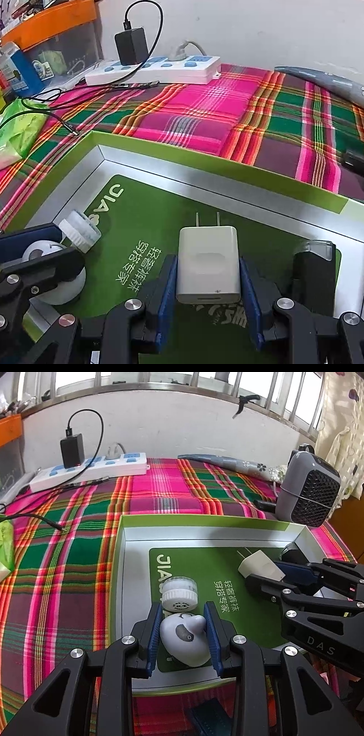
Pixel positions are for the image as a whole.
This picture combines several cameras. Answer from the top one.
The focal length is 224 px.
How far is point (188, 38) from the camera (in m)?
0.421
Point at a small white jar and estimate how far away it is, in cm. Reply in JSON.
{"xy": [81, 231], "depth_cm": 12.3}
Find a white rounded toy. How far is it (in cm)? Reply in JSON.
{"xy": [62, 285], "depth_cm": 10.6}
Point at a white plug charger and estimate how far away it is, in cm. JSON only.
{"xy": [208, 263], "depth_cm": 11.1}
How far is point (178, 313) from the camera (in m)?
0.114
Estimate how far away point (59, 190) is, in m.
0.156
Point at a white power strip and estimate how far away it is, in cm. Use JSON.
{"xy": [153, 67], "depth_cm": 29.8}
